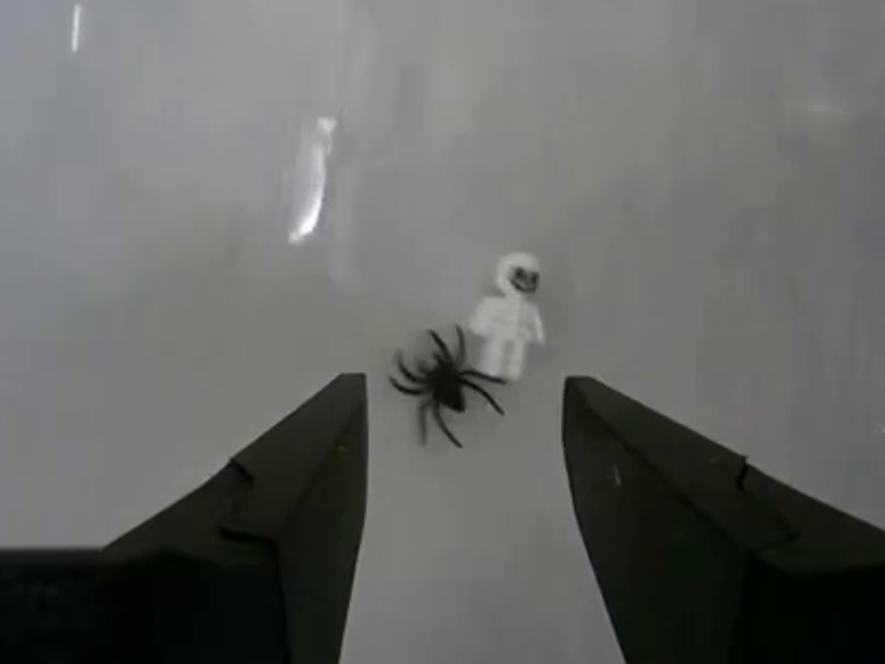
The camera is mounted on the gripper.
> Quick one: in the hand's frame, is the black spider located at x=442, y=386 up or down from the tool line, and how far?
Down: 0.039 metres.
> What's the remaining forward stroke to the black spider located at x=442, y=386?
0.079 metres.
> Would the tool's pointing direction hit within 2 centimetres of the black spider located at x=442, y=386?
No.
